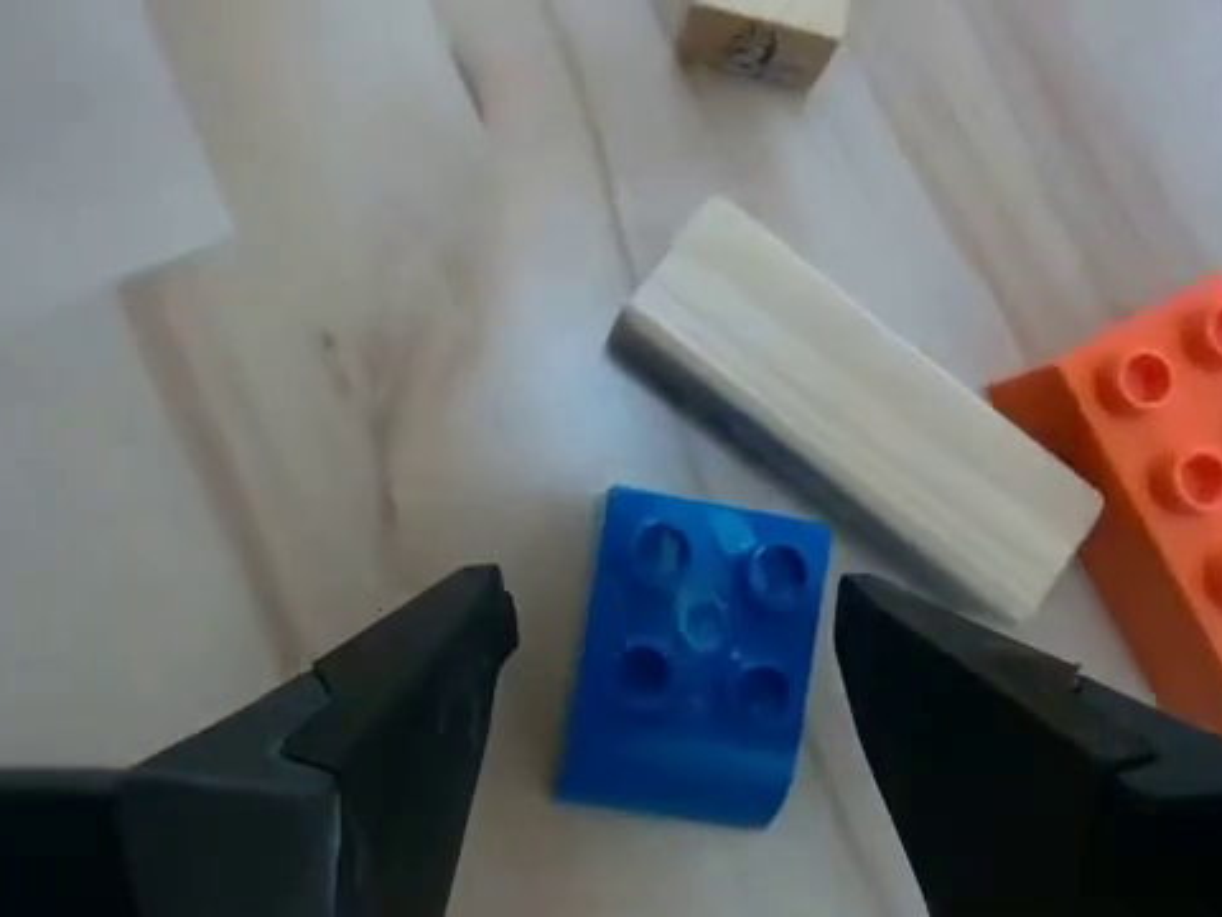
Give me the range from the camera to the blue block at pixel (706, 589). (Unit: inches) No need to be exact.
4 inches

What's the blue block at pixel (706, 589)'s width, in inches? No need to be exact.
1 inch

